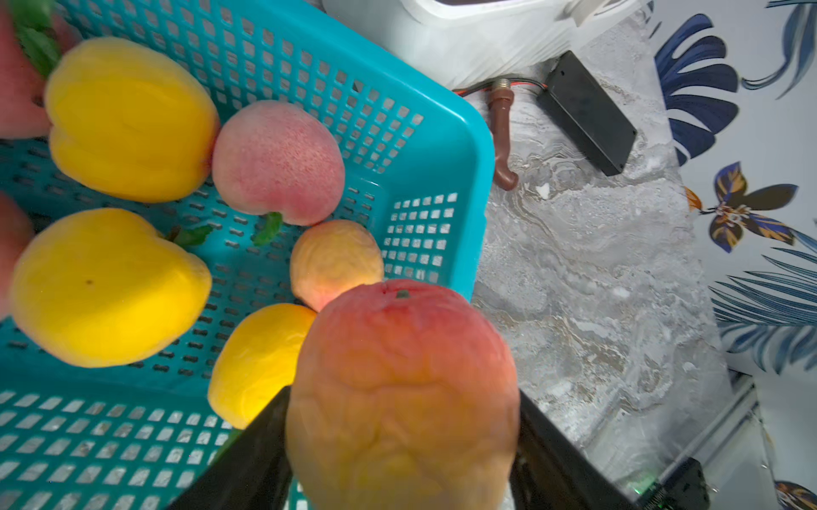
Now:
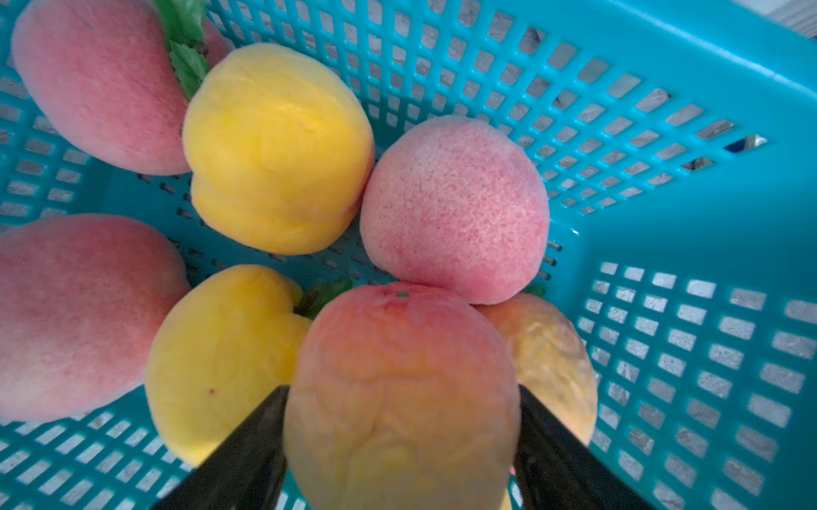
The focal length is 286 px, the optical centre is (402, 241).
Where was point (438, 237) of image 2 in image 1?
[264, 168]
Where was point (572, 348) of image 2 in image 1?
[365, 241]
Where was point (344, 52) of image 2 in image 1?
[190, 51]
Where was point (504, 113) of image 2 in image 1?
[310, 101]
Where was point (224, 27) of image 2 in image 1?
[70, 17]
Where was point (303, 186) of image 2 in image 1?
[160, 136]
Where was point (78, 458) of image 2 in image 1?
out of view
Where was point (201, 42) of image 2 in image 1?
[49, 28]
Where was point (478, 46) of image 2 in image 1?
[281, 58]
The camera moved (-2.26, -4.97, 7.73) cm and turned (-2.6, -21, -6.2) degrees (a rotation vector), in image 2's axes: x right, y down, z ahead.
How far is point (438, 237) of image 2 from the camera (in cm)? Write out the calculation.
In image 1: (264, 168)
Lens distortion: small
Corrected for the turn = (264, 168) rotated by (2.6, 21, 6.2) degrees = (385, 153)
Parallax in y = 153 - 237 = -84 px
Pixels from centre = 153 - 241 = -88 px
Depth = (focal length × move down - pixels from centre × move ahead) / parallax = (286 × (-4.97) - (-88) × 7.73) / (-84) = (-1421.42 - (-680.24)) / (-84) = -741.18 / (-84) = 8.8 cm
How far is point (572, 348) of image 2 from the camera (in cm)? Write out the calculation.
In image 1: (365, 241)
Lens distortion: small
Corrected for the turn = (365, 241) rotated by (2.6, 21, 6.2) degrees = (472, 229)
Parallax in y = 229 - 348 = -119 px
Pixels from centre = 229 - 241 = -12 px
Depth = (focal length × move down - pixels from centre × move ahead) / parallax = (286 × (-4.97) - (-12) × 7.73) / (-119) = (-1421.42 - (-92.76)) / (-119) = -1328.66 / (-119) = 11.2 cm
